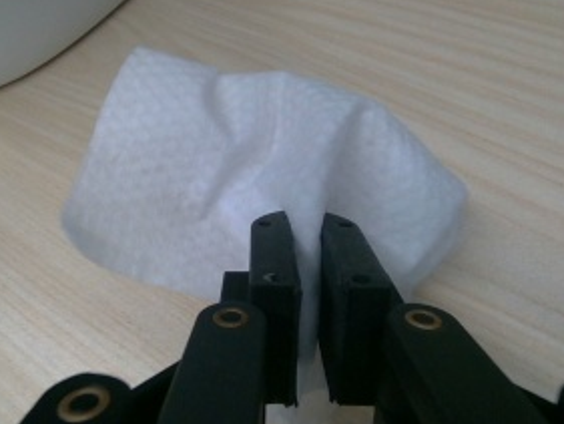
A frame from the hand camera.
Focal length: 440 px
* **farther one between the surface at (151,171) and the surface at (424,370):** surface at (151,171)
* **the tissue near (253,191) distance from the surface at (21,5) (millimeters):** 117
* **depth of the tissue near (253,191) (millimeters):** 110
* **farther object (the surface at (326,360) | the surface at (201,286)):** surface at (201,286)
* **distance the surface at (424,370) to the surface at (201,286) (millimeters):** 63
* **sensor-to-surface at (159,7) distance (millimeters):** 181
